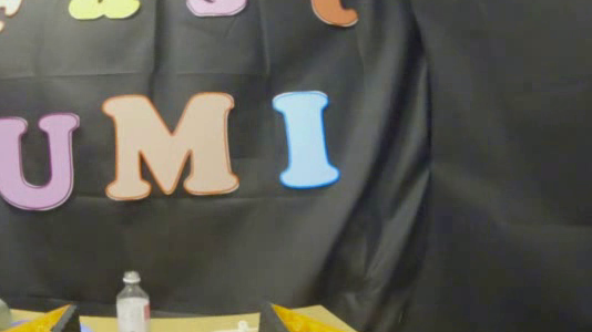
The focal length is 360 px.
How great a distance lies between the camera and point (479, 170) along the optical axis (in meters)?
0.930

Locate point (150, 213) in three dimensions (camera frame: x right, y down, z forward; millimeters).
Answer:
(-377, 144, 889)

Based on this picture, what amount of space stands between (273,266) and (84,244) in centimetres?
51.7

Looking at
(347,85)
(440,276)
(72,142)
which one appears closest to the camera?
(72,142)

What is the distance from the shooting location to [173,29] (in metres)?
0.980

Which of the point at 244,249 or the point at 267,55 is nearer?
the point at 244,249

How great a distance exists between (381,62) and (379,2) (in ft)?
0.981

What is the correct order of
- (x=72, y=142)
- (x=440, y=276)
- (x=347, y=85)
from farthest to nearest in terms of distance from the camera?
(x=347, y=85) > (x=440, y=276) > (x=72, y=142)

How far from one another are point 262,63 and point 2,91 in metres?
0.791

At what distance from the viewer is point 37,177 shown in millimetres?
803

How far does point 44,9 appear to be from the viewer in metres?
0.857

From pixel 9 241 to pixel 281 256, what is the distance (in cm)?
76.9

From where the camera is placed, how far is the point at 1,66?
0.787 metres

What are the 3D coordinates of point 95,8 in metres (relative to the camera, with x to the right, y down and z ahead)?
(-0.589, -0.590, 0.917)

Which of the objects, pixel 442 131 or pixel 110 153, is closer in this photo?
pixel 110 153

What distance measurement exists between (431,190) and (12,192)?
4.008 feet

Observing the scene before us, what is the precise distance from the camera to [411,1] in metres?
1.189

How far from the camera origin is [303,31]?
1.085 meters

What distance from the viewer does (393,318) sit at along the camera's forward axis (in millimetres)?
988

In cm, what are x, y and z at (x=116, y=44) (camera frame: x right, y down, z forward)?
(-50.3, -42.2, 92.0)

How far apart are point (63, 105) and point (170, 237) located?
0.525 metres

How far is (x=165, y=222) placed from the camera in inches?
35.30
